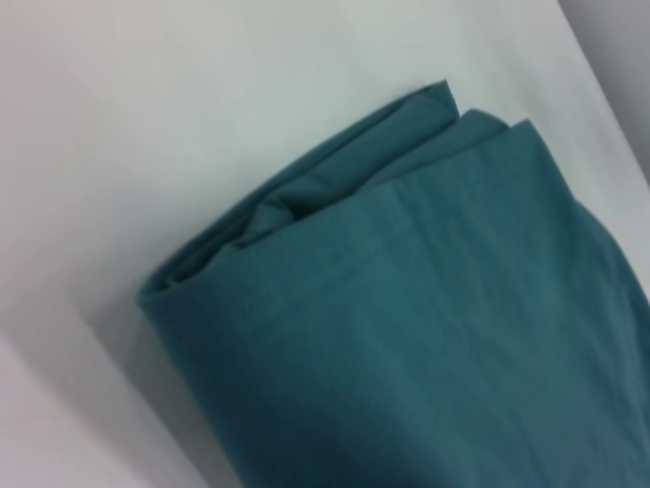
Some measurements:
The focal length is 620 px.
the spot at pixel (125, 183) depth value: 202 millimeters
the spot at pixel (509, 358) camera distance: 255 millimeters
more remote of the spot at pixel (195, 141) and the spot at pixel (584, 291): the spot at pixel (584, 291)
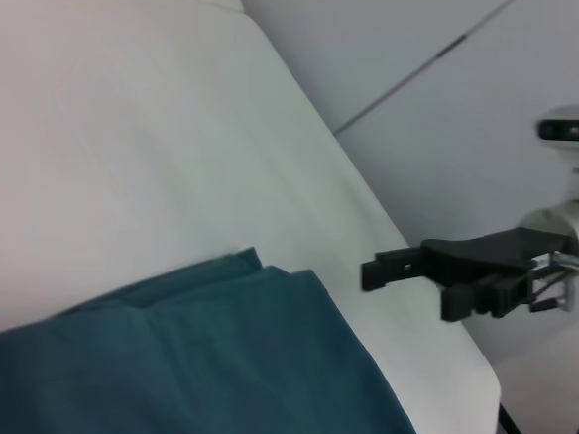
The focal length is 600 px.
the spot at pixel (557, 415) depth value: 2488 millimeters
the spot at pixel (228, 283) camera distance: 362 millimeters
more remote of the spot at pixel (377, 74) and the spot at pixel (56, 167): the spot at pixel (377, 74)
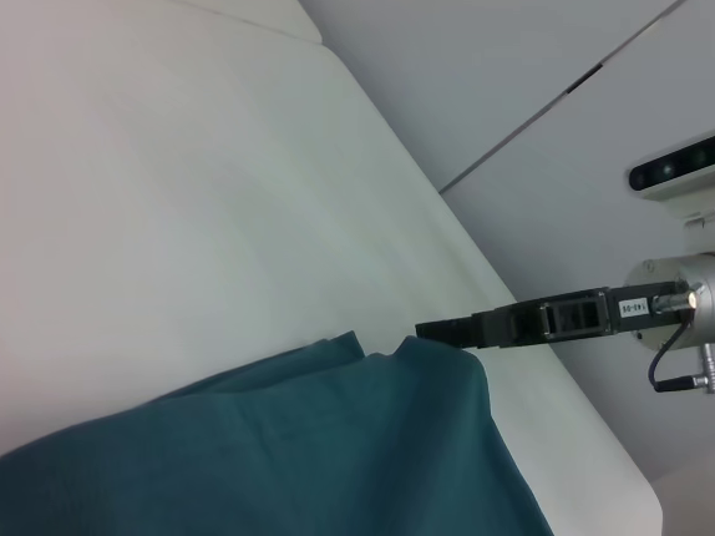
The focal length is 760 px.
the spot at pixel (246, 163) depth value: 508 millimeters
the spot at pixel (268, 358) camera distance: 387 millimeters
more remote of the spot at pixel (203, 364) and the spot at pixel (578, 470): the spot at pixel (578, 470)
